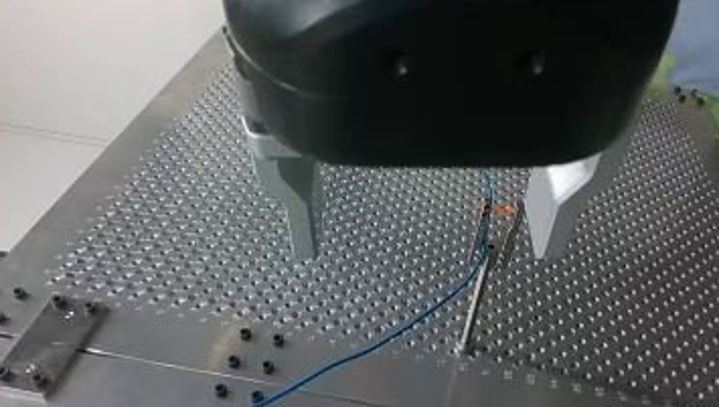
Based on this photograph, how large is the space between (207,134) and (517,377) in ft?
1.640

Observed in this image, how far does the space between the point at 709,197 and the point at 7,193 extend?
5.753 ft

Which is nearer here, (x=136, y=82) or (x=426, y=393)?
(x=426, y=393)

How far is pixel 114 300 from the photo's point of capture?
578 mm

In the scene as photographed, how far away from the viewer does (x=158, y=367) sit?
52.3 cm

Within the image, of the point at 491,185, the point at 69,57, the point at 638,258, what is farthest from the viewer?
the point at 69,57

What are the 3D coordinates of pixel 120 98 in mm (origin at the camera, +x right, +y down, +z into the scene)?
(-700, -309, 1846)

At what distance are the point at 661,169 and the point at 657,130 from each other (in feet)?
0.365

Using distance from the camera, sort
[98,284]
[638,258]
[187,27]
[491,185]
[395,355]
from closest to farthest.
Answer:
[395,355], [98,284], [638,258], [491,185], [187,27]

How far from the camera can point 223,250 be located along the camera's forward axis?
642mm

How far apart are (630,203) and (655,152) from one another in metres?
0.149

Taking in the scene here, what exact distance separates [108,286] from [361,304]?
24.0 cm

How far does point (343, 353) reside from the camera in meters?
0.547

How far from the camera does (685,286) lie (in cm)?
64.5

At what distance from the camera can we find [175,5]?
162.5cm

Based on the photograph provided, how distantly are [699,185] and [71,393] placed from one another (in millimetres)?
764

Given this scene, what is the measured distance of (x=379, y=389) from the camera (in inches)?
20.40

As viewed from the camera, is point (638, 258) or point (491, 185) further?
point (491, 185)

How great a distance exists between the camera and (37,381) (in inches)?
19.46

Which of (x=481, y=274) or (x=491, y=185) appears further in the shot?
(x=491, y=185)

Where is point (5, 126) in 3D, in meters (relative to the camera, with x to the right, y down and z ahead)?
(-1.115, -0.242, 1.993)

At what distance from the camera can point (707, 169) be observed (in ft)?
2.739

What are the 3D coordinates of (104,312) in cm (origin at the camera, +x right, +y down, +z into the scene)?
(-23.0, 9.9, 56.6)
